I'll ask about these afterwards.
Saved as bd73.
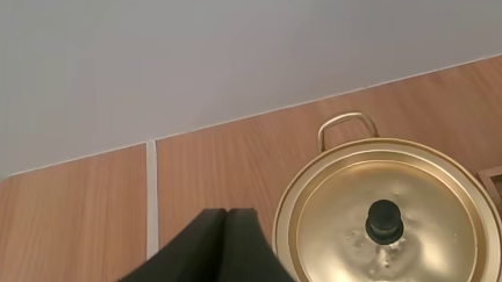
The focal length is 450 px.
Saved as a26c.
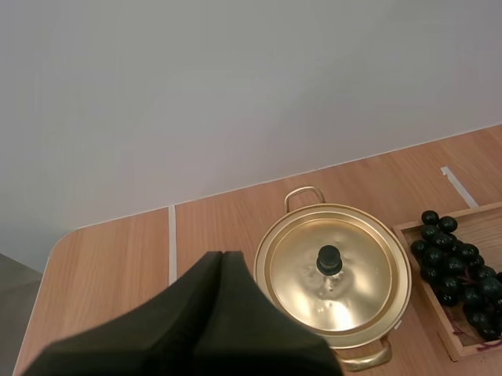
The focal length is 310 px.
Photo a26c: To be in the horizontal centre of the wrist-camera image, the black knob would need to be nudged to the left.
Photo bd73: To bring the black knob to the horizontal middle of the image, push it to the left.
